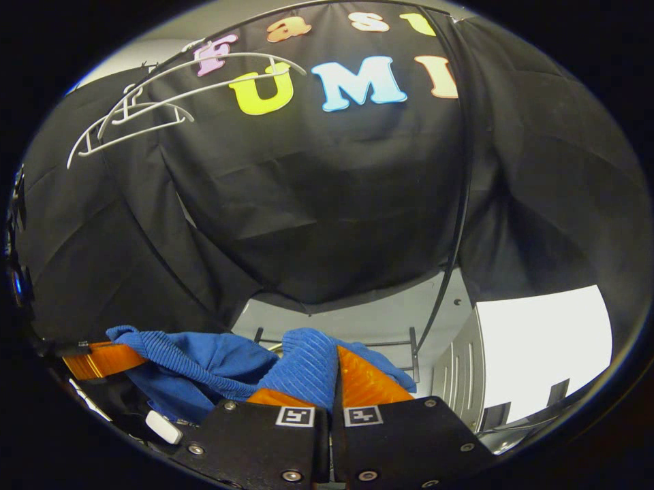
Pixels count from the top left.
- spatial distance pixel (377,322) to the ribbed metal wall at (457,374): 25.3 inches
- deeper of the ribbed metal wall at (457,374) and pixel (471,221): pixel (471,221)
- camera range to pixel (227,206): 41.1 inches
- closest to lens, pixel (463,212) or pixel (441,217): pixel (463,212)
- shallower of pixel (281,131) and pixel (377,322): pixel (281,131)
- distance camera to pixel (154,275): 33.6 inches
